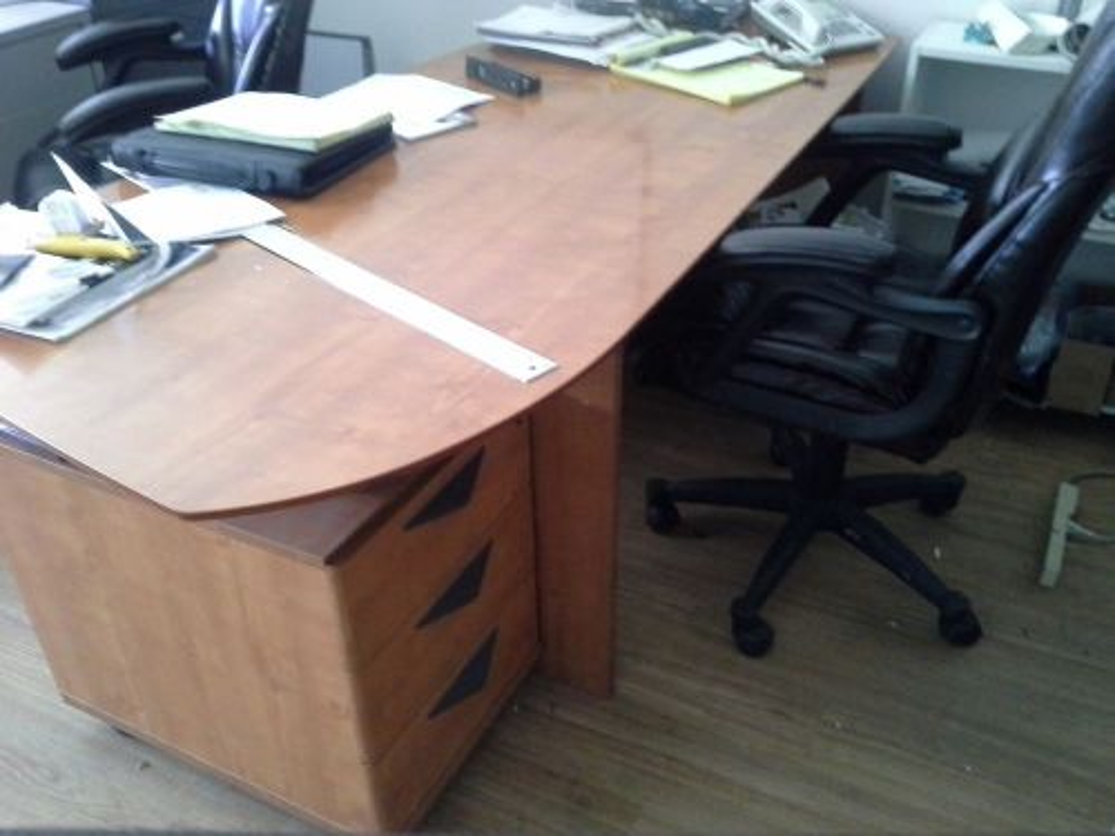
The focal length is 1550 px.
Is the tan folder on desk at (716, 81) at less than 4 m from the camera? True or false?
=> True.
Let me check the distance from the notepad at (275, 121) to the black binder at (248, 161). In m, please.
=> 0.11 m.
If you measured straight from the tan folder on desk at (716, 81) to the surface at (219, 669) with a ruler, what would you get? In m, please.
=> 1.34 m.
Can you tell how far the black binder at (248, 161) is from the camera? In m, please.
=> 2.22 m.
Guess how far the notepad at (275, 121) is from the lens. In m, please.
=> 2.30 m.
